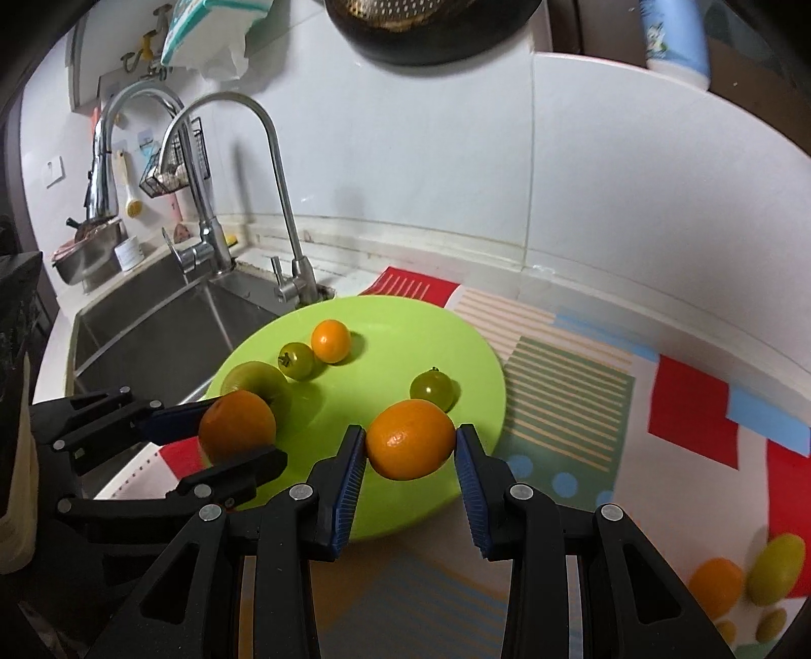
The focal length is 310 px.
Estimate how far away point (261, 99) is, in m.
0.314
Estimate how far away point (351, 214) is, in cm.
36.4
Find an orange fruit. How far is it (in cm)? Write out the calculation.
Position in the image: (409, 440)
Opposite edges: (369, 460), (450, 419)
Size in pixels = sqrt((450 - 369)**2 + (460 - 419)**2) = 91 px
Actual size ~ 3.4 cm
Distance from the camera = focal length * actual size / size in pixels = 310 * 3.4 / 91 = 11.6 cm
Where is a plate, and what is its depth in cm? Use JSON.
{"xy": [401, 337], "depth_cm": 25.6}
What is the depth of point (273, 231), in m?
0.464
